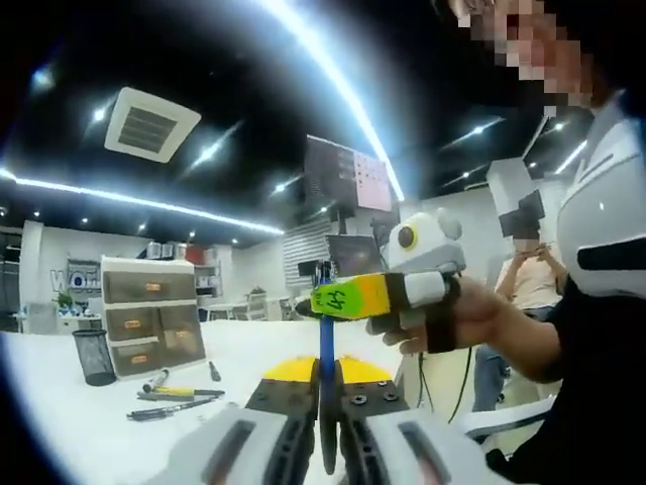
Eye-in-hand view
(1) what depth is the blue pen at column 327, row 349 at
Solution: 11.0 centimeters
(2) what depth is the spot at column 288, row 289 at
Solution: 524.5 centimeters
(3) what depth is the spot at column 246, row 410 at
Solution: 5.7 centimeters
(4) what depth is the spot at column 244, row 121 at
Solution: 200.6 centimeters
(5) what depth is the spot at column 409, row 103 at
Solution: 195.6 centimeters
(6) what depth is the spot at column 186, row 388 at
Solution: 24.0 centimeters
